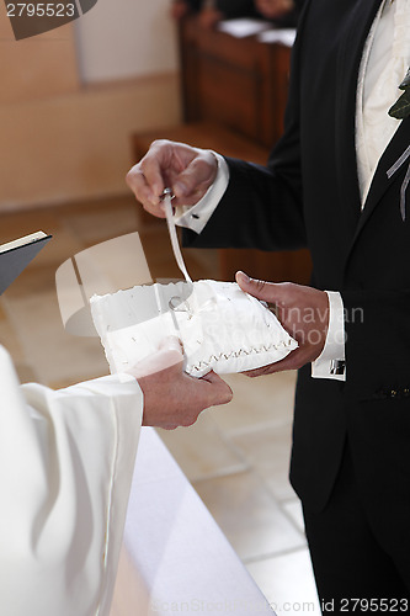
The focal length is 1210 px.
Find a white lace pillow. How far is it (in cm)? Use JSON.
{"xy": [195, 322], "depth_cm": 121.2}
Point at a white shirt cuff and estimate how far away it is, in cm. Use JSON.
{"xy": [333, 343], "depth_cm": 131.1}
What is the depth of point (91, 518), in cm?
115.8
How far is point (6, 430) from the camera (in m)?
1.094
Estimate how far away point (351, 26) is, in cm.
139.6
